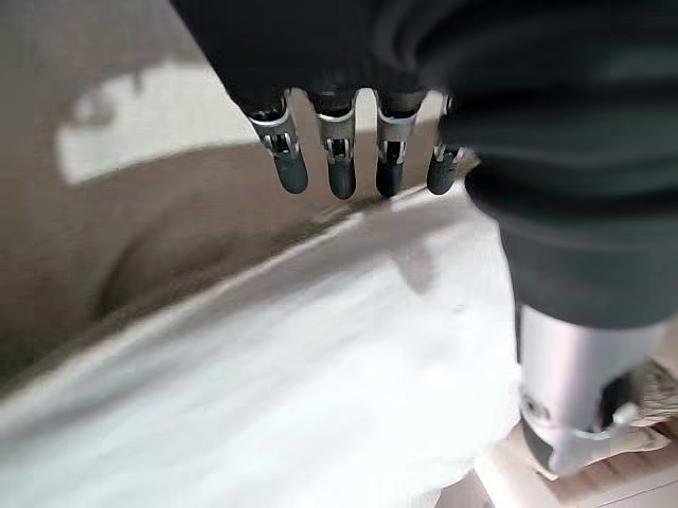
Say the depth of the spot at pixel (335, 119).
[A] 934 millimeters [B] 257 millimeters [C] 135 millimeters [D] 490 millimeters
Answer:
C
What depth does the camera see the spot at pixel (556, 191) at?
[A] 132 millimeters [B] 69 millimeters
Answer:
B
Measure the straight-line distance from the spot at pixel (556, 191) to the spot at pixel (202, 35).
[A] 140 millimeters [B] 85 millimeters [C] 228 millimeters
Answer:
B
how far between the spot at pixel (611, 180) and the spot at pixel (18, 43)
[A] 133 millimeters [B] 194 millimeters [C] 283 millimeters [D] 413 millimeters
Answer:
C
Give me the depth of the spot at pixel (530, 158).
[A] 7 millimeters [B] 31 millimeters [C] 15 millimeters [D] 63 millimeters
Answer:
D
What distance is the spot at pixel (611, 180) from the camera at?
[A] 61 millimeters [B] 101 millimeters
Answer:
A
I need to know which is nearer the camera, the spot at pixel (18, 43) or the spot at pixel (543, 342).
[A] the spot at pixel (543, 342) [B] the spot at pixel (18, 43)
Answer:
A
